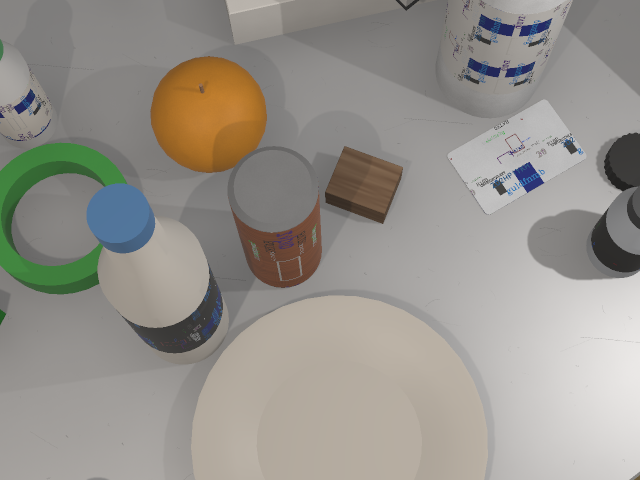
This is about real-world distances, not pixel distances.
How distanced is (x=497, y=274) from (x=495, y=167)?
0.08m

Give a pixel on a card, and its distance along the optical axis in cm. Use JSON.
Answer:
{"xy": [516, 156], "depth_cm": 74.9}

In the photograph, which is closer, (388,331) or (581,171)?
(388,331)

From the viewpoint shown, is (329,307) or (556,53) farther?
(556,53)

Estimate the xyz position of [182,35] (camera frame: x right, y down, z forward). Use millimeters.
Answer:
(-103, -153, 783)

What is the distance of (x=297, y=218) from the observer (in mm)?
599

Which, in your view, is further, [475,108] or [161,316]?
[475,108]

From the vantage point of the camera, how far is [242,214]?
0.60 m

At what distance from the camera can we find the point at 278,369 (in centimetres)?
70.0

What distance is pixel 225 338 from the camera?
0.71m

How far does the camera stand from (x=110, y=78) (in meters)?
0.77

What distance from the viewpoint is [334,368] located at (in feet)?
2.31

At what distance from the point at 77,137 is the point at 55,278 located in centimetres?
11.5

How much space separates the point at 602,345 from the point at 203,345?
0.27m

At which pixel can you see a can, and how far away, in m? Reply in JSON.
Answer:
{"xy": [277, 215], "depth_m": 0.598}

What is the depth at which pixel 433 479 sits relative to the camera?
675mm

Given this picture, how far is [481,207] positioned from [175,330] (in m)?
0.25

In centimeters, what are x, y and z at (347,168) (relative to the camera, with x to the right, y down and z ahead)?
(1.9, -4.9, 72.5)

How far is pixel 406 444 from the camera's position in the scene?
687 mm
